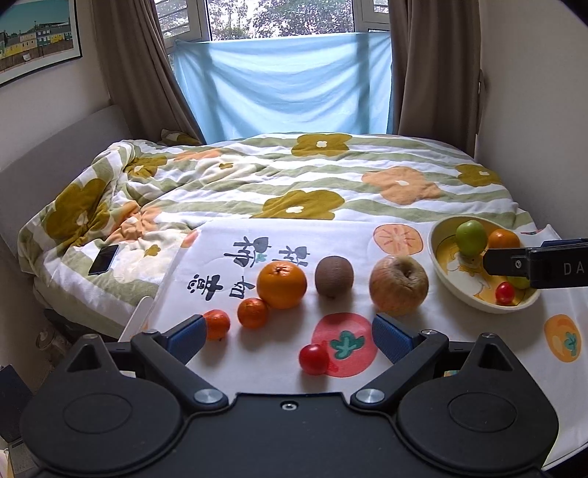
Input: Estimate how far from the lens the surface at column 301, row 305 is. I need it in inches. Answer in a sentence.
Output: The range from the camera to the surface at column 301, row 305 is 13.1 in.
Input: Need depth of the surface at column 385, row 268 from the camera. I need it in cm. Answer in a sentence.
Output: The range from the camera to the surface at column 385, row 268 is 28.3 cm.
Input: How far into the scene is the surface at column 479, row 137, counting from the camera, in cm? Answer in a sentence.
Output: The camera is separated from the surface at column 479, row 137 by 114.8 cm.
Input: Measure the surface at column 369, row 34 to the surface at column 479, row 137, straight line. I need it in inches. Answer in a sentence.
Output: From the surface at column 369, row 34 to the surface at column 479, row 137 it is 33.1 in.
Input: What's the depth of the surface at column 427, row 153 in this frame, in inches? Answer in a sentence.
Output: The surface at column 427, row 153 has a depth from the camera of 41.5 in.
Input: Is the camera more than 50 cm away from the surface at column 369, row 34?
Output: yes
